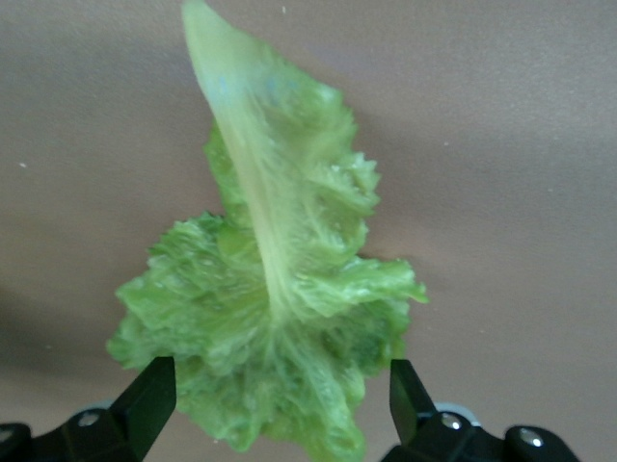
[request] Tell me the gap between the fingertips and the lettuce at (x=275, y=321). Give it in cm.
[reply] 4 cm
